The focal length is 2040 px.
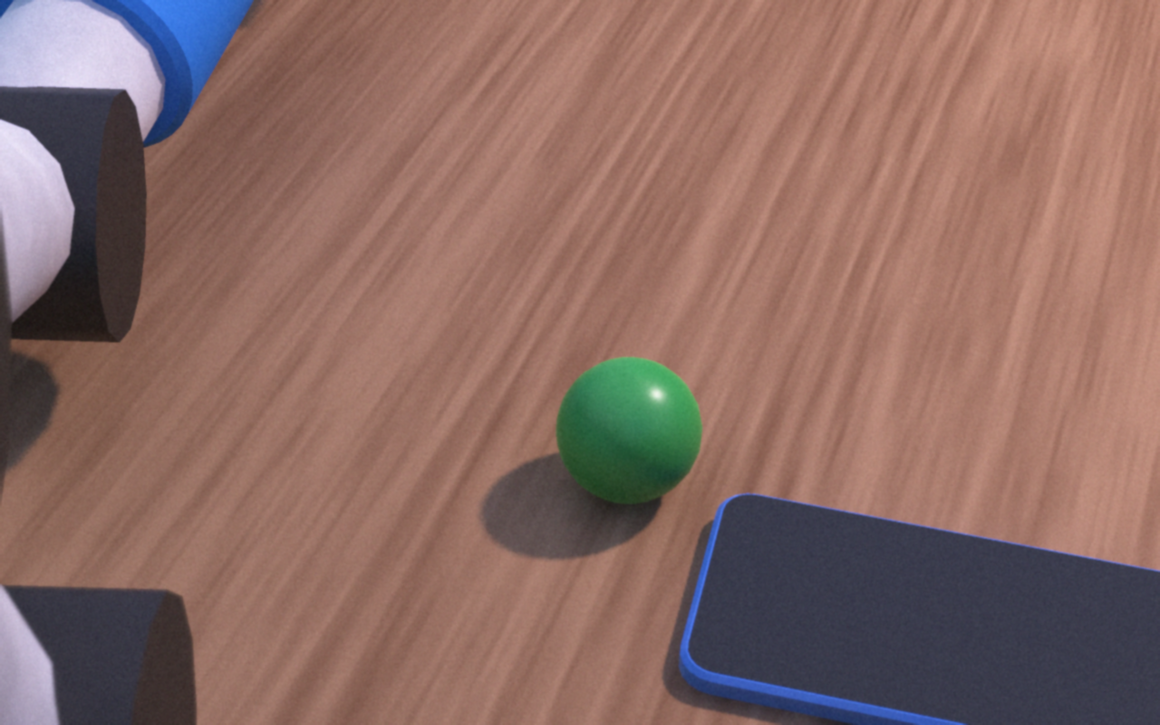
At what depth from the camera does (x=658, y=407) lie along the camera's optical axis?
577 mm

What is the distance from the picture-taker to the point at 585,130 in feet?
2.47

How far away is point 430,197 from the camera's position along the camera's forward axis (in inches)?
28.23

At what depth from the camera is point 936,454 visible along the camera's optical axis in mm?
624

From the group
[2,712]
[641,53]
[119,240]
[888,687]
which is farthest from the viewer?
[641,53]

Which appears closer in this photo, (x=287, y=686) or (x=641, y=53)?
(x=287, y=686)

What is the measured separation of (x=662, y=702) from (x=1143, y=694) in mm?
128

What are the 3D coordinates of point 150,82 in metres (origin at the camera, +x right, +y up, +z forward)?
(-0.132, 0.086, 0.625)

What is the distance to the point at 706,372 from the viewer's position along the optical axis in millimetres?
650

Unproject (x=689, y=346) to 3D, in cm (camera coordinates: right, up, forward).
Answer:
(3.5, 0.5, 65.9)

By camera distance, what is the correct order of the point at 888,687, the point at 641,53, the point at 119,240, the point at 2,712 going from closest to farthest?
the point at 2,712 → the point at 888,687 → the point at 119,240 → the point at 641,53

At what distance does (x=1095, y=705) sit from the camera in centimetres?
53.9

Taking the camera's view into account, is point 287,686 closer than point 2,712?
No

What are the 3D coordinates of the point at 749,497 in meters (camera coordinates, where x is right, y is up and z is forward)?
(0.049, -0.039, 0.595)

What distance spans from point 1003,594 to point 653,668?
10.1 centimetres

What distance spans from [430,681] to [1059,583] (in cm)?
17.9

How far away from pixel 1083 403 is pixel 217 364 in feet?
0.90

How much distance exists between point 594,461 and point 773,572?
59mm

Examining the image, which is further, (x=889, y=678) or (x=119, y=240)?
(x=119, y=240)

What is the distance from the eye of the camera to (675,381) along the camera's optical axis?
1.923ft

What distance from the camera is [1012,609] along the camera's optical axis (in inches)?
22.22

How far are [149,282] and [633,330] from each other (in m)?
0.16

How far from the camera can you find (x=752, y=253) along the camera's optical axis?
27.53 inches
